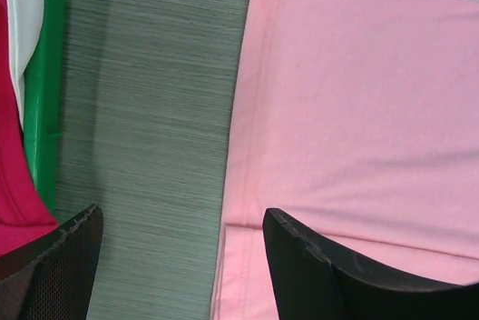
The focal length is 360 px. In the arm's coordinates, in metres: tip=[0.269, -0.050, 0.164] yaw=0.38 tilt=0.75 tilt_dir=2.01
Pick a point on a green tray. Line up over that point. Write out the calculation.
Green tray: at (43, 133)
Where the gripper would land: (198, 169)
Gap right in the picture ≈ -0.105 m
Gap up in the picture ≈ 0.032 m
Picture right, in the arm's axes = (cos(yaw), sin(yaw)) = (cos(0.38), sin(0.38)) = (0.929, 0.371)
Picture up, in the arm's axes = (-sin(yaw), cos(yaw)) = (-0.371, 0.929)
Move = gap right × picture right + gap up × picture up = -0.105 × (0.929, 0.371) + 0.032 × (-0.371, 0.929) = (-0.109, -0.009) m
Target = tip + move = (0.269, -0.050) + (-0.109, -0.009) = (0.160, -0.059) m
Length of the move = √((-0.109)² + (-0.009)²) = 0.109 m
Lined up already (within 0.02 m)? 0.109 ≥ 0.02, so no
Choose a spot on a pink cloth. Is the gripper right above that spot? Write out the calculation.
Pink cloth: at (357, 132)
Where the gripper would land: (198, 169)
Gap right in the picture ≈ 0.129 m
Gap up in the picture ≈ 0.031 m
Picture right, in the arm's axes = (cos(yaw), sin(yaw)) = (cos(0.38), sin(0.38)) = (0.929, 0.371)
Picture up, in the arm's axes = (-sin(yaw), cos(yaw)) = (-0.371, 0.929)
Move = gap right × picture right + gap up × picture up = 0.129 × (0.929, 0.371) + 0.031 × (-0.371, 0.929) = (0.108, 0.077) m
Target = tip + move = (0.269, -0.050) + (0.108, 0.077) = (0.377, 0.027) m
Length of the move = √(0.108² + 0.077²) = 0.133 m
Lined up (within 0.02 m)? 0.133 ≥ 0.02, so no
